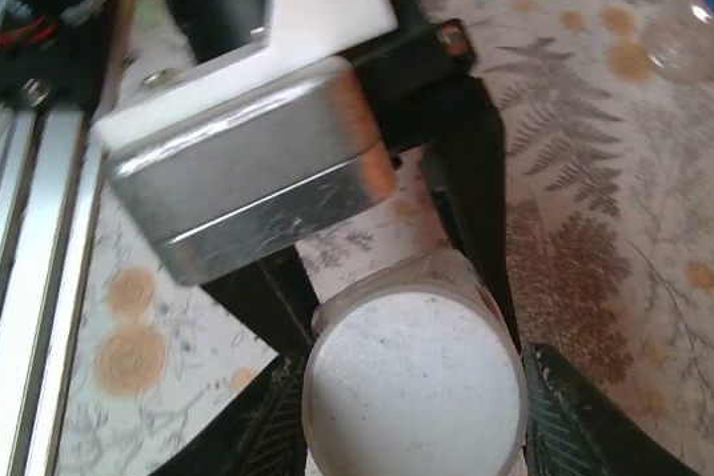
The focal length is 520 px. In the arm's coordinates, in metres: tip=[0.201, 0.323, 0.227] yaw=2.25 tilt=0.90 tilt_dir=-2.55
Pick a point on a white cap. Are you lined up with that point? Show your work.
White cap: pixel (413, 399)
Spot straight below the gripper: (412, 374)
Offset right in the picture: about 0.000 m
Offset up in the picture: about -0.005 m
Picture right, in the arm's axes = (cos(yaw), sin(yaw)) = (cos(2.25), sin(2.25)) = (-0.628, 0.778)
Picture up, in the arm's axes = (-sin(yaw), cos(yaw)) = (-0.778, -0.628)
Move = offset right * picture right + offset up * picture up = 0.000 * (-0.628, 0.778) + (-0.005) * (-0.778, -0.628) = (0.004, 0.003) m
New position = tip + move = (0.201, 0.323) + (0.004, 0.003) = (0.205, 0.326) m
Length of the move = sqrt(0.004^2 + 0.003^2) = 0.005 m
Lined up (within 0.02 m)? 0.005 < 0.02, so yes
